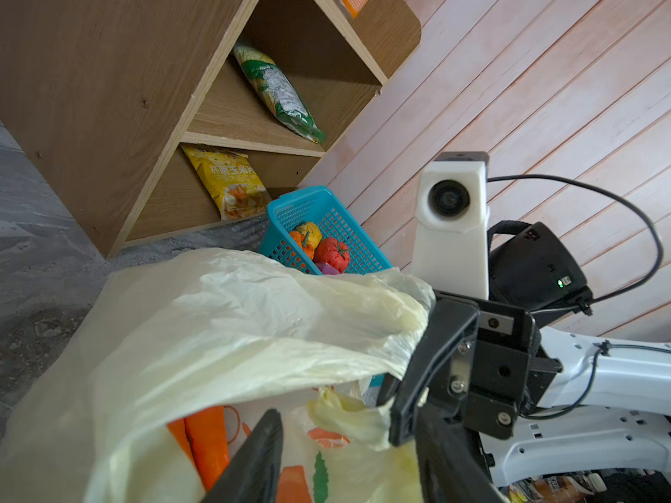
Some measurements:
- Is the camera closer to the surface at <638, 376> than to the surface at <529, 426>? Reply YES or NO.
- YES
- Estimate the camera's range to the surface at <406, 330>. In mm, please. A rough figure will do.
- 134 mm
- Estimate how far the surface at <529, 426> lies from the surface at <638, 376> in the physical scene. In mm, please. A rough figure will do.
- 132 mm
